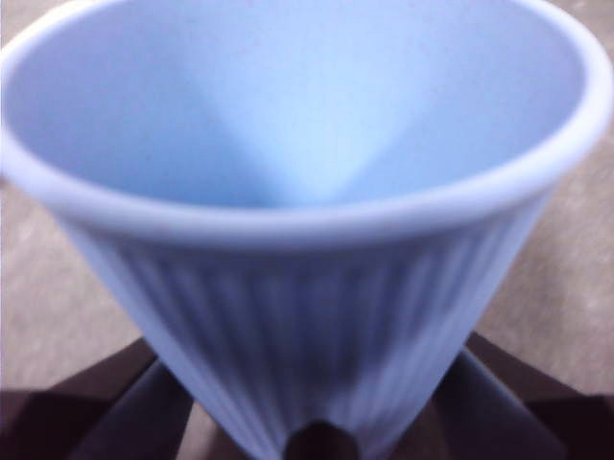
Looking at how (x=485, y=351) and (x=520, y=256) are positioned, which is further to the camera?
(x=520, y=256)

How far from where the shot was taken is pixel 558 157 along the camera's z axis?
0.163ft

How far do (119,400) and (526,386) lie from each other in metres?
0.077

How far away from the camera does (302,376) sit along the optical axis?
0.064m

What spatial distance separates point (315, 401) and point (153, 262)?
0.123 feet

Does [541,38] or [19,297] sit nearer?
[541,38]

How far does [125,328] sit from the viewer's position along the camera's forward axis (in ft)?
0.525

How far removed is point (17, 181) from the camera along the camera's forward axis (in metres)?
0.051

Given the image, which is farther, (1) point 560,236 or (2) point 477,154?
(1) point 560,236

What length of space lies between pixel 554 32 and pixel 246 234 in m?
0.059

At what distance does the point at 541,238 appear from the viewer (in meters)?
0.175

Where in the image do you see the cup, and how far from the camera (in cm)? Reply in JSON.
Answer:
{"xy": [307, 192], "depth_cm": 12.0}

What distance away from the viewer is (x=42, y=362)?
153mm

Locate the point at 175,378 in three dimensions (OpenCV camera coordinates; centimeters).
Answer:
(-3.3, 3.5, 10.2)

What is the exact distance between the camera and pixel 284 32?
9.7cm

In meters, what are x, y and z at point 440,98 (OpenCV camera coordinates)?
(0.027, -0.028, 0.091)

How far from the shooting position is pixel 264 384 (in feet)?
0.221

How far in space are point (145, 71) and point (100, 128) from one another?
16 millimetres
